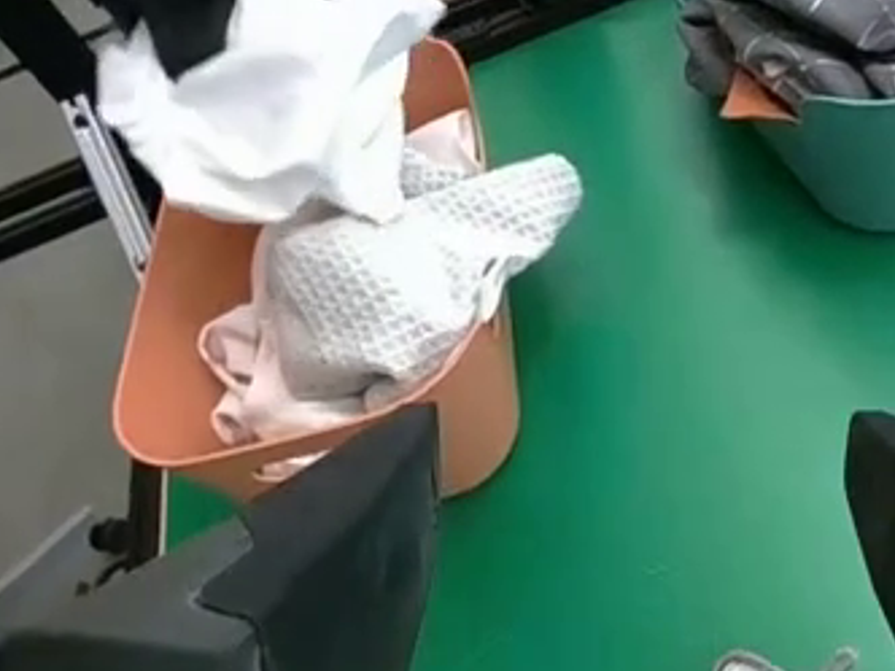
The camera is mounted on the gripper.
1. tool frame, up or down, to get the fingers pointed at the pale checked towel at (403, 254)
down
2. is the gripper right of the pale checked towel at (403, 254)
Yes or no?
yes
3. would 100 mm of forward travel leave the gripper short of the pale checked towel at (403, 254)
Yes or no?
yes
